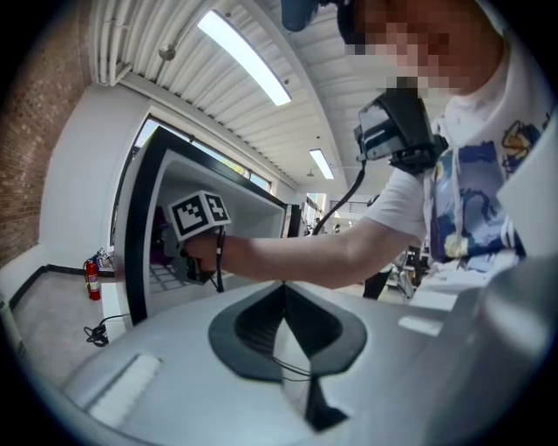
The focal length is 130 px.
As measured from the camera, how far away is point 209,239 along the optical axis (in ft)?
0.712

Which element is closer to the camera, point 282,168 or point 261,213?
point 261,213

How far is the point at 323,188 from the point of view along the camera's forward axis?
3.944 meters

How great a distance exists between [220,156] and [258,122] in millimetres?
1113

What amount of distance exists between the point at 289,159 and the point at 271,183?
1121 mm

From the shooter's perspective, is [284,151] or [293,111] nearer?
[293,111]

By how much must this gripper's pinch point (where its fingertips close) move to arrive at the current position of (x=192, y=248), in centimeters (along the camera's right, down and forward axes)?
(-15.8, -0.5, 9.5)

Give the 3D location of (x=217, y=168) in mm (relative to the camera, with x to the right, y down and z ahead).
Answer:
(-93, -81, 185)

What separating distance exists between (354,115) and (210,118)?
2185mm

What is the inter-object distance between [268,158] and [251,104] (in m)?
1.553

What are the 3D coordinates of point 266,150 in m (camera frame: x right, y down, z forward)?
(-0.258, -1.534, 2.656)

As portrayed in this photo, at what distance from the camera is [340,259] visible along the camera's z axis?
0.203m

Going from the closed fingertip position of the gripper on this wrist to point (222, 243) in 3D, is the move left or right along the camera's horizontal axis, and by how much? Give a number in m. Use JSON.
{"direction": "left", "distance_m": 0.107}

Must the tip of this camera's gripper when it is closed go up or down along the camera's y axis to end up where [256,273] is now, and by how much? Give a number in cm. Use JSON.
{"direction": "down", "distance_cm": 4.2}

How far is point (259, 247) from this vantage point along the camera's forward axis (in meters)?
0.233

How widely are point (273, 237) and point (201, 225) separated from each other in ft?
0.880

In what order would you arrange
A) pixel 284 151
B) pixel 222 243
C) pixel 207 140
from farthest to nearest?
pixel 284 151 → pixel 207 140 → pixel 222 243

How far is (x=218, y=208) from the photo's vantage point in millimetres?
230

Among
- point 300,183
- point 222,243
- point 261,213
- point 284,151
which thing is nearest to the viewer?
point 222,243

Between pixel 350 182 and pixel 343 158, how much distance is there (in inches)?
49.62

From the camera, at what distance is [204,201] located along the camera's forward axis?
199 mm

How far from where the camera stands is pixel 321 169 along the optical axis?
7.897ft

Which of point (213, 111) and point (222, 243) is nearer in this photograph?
point (222, 243)

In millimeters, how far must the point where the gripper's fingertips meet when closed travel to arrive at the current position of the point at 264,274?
127

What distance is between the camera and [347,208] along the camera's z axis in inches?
146.70

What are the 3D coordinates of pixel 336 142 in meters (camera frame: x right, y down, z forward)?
(0.979, -1.333, 1.943)

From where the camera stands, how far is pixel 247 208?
1.525 ft
